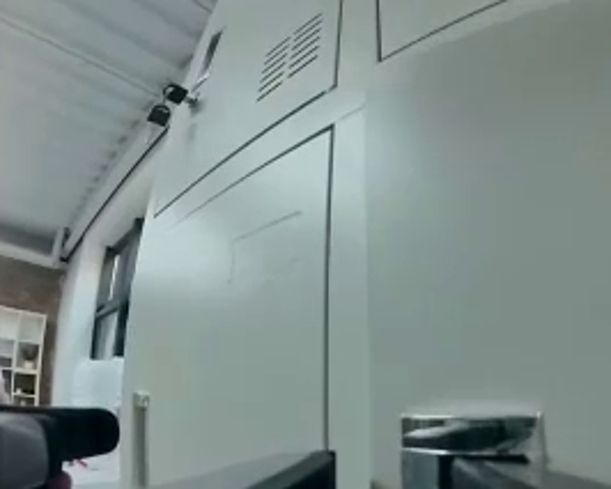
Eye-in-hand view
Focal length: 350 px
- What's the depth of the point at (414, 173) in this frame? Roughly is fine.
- It's about 14 cm away.
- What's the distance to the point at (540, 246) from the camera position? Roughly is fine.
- The camera is 9 cm from the point at (540, 246).
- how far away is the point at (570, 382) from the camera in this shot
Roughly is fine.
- I'd estimate 8 cm.
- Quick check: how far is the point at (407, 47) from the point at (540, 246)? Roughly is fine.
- I'd say 13 cm.
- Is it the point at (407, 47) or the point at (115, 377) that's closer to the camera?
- Going with the point at (407, 47).
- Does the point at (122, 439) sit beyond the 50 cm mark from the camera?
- no
